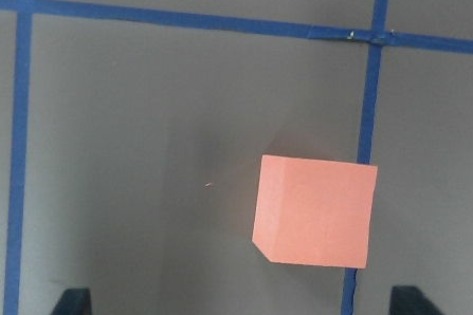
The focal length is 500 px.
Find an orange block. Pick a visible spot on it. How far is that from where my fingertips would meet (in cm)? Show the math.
Where the fingertips would meet: pixel (239, 300), depth ~ 15.9 cm
Orange block: pixel (313, 205), depth ~ 29.6 cm
Forward = object depth - fingertip depth = 29.6 - 15.9 = 13.7 cm
Right of the fingertips ~ 5.5 cm
Down from the fingertips ~ -2.3 cm
Distance = sqrt(forward**2 + right**2 + down**2) = sqrt(13.7**2 + 5.5**2 + (-2.3)**2) = 14.9 cm
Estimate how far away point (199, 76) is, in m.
0.344
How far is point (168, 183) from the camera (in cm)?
34.8
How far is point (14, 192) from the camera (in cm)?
33.7
